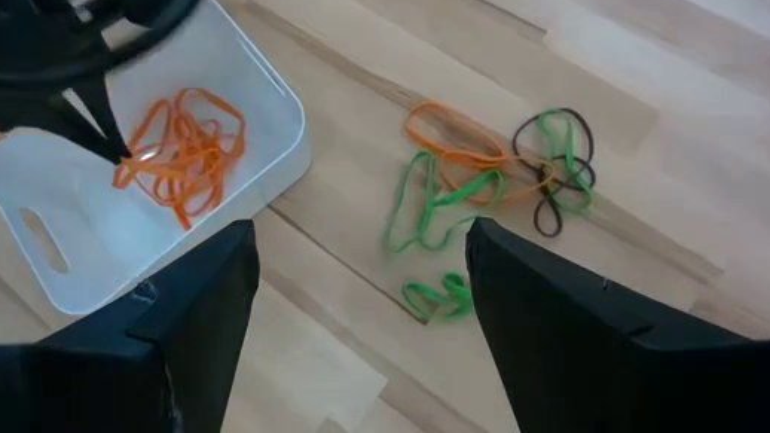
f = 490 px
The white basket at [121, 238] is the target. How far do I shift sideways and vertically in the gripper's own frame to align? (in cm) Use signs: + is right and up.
[-17.1, -13.2]

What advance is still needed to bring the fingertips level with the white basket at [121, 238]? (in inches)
9.3

